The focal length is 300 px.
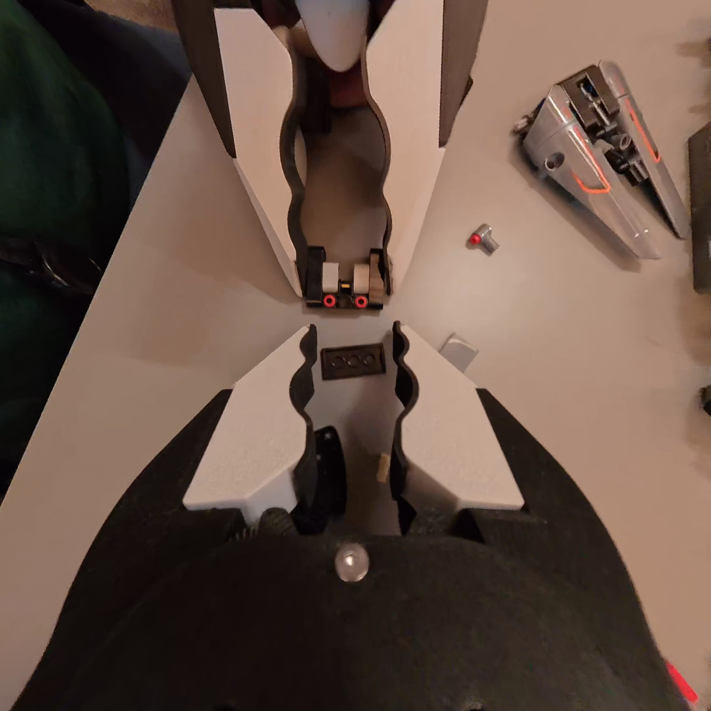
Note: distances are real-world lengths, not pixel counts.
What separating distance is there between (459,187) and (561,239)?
0.065 m

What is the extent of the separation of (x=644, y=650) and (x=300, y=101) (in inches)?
6.58

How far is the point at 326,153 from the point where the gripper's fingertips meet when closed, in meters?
0.109

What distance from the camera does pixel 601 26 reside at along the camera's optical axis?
195 millimetres

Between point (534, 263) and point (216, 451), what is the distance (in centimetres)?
17.9

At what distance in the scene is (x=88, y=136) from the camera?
181mm

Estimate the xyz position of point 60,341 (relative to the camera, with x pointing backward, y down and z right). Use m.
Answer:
(-0.170, -0.008, -0.168)

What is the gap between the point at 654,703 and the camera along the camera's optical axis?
0.039 meters

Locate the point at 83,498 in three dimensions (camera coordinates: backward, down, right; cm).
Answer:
(-14.2, 6.8, -13.0)

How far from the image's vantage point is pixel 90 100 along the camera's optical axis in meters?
0.192

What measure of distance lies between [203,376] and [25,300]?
0.314 feet

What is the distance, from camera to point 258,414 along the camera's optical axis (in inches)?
3.26

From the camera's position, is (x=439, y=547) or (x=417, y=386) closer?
(x=439, y=547)

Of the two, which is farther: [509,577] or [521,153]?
[521,153]

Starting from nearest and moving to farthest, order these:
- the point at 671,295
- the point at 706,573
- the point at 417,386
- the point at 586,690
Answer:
the point at 586,690 → the point at 417,386 → the point at 706,573 → the point at 671,295

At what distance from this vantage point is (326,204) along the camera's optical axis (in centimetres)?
17.1

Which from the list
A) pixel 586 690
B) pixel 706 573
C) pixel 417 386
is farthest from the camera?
pixel 706 573

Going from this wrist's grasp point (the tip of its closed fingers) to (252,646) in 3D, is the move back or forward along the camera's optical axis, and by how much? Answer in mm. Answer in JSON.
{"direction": "back", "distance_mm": 112}

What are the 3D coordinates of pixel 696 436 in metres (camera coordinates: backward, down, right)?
(-0.150, 0.041, 0.171)

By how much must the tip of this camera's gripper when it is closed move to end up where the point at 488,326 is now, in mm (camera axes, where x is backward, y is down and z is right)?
(-7, 0, 70)

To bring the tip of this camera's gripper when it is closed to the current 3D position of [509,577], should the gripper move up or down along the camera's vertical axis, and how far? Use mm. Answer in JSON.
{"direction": "down", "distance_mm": 50}

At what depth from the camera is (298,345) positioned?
0.113m

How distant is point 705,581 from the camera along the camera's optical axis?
138 mm

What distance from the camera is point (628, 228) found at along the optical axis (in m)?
0.158

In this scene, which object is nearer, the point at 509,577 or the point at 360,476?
the point at 509,577

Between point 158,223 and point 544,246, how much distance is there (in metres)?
0.218

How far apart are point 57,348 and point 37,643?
0.459 ft
